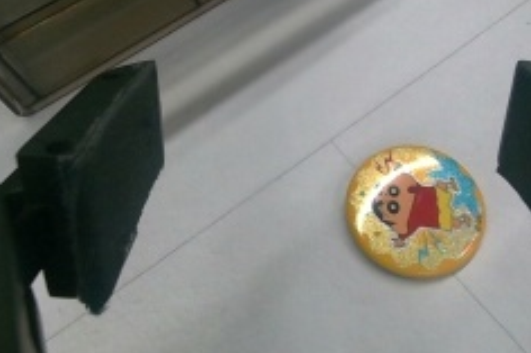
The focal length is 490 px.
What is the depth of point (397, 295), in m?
0.14
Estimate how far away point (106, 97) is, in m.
0.09
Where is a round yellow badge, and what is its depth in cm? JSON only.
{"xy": [415, 201], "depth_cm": 15.2}
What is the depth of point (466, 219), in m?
0.15
